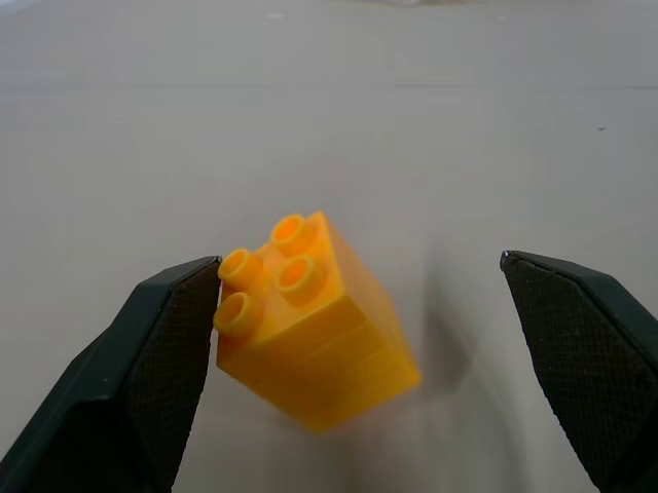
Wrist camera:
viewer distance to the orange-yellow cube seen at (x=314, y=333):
8.5 centimeters.
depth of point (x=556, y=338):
7.7 centimeters.
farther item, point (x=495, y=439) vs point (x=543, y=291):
Point (x=495, y=439).
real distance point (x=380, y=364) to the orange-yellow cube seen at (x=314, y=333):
2.1 centimeters.
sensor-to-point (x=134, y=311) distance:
6.8 centimeters.
